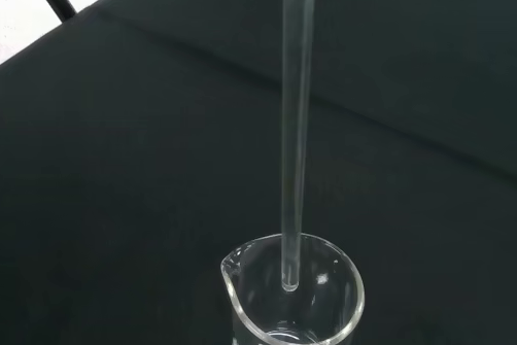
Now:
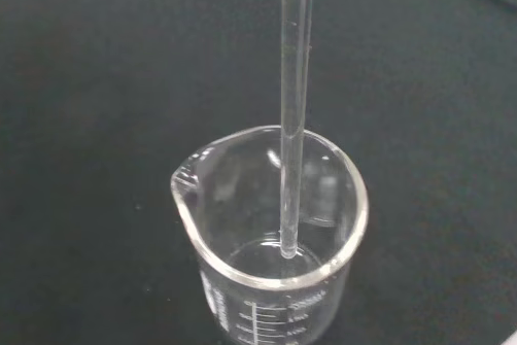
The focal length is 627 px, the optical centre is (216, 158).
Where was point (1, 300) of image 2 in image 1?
out of view
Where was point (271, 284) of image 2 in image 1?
out of view
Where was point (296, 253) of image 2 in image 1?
[296, 338]
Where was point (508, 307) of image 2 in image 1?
out of view
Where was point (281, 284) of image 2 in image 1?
out of view
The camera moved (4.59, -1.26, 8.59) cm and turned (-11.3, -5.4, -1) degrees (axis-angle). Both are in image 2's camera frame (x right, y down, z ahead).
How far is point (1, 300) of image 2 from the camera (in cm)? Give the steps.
In image 1: out of view, so can't triangulate
Depth ≈ 32.3 cm
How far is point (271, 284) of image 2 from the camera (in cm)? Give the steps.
In image 1: out of view, so can't triangulate
Depth ≈ 21.8 cm
